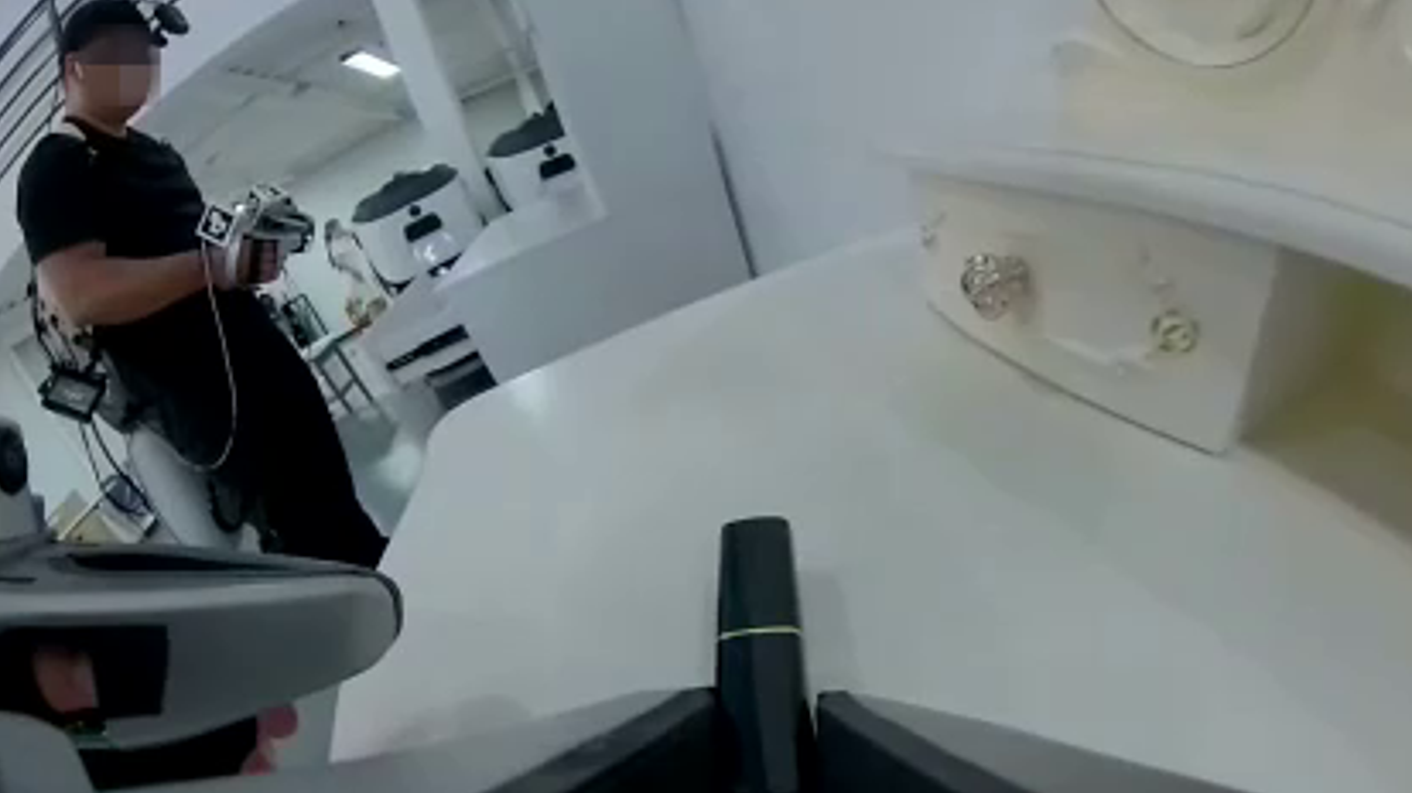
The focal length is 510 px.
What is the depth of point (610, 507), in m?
0.196
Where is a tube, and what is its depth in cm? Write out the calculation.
Position in the image: (760, 593)
Edge pixels: (716, 659), (805, 659)
Span in pixels = 805 - 716 = 89 px
Physical span: about 2.1 cm
Distance from the camera = focal length * physical span / span in pixels = 510 * 2.1 / 89 = 12.0 cm
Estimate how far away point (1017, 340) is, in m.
0.186
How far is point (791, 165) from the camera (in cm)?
64.5
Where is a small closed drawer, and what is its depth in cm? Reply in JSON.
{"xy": [1092, 309], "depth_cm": 15.0}
